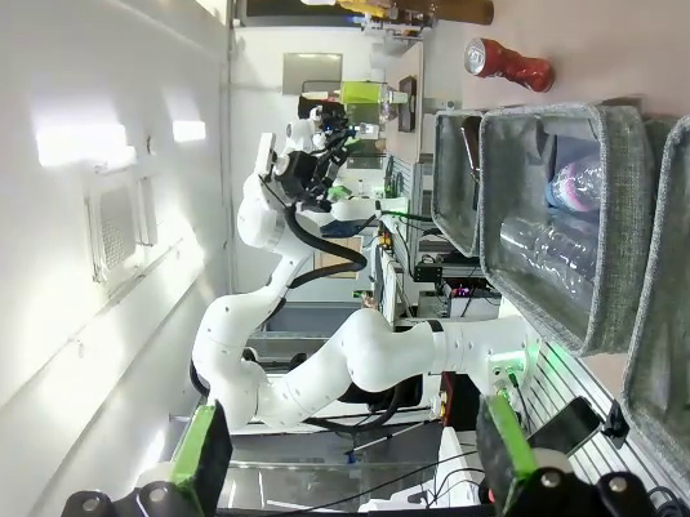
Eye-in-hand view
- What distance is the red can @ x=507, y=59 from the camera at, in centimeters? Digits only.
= 55.1
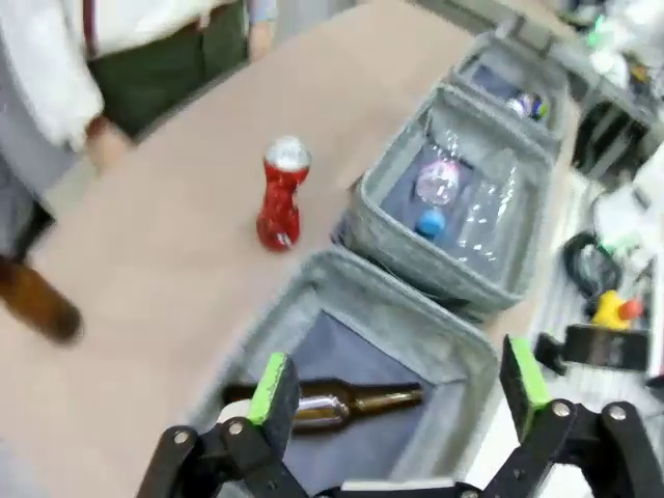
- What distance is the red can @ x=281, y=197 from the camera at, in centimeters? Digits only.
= 38.5
